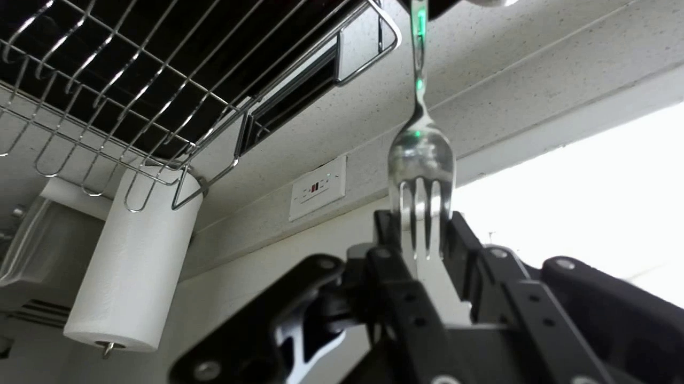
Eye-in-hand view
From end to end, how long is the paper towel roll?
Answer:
Best guess, 0.266m.
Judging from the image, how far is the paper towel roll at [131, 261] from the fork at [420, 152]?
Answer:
Looks like 0.555m.
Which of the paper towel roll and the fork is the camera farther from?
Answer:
The more distant is the paper towel roll.
